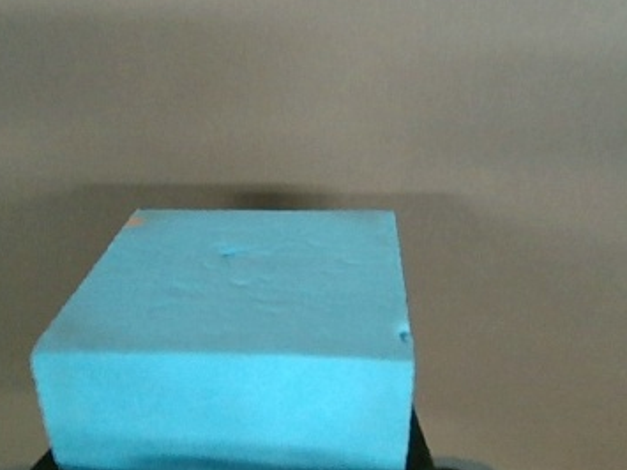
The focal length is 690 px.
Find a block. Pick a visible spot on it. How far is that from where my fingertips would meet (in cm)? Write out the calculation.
Where the fingertips would meet: pixel (250, 416), depth ≈ 16.4 cm
Block: pixel (223, 375), depth ≈ 10.8 cm
Ahead = object depth - fingertip depth = 10.8 - 16.4 = -5.6 cm
Right of the fingertips ≈ -0.1 cm
Down from the fingertips ≈ -2.7 cm
Total distance = √(ahead² + right² + down²) = √((-5.6)² + (-0.1)² + (-2.7)²) = 6.2 cm
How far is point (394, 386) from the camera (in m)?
0.11
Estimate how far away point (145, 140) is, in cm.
19.3
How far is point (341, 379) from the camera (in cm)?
10.6
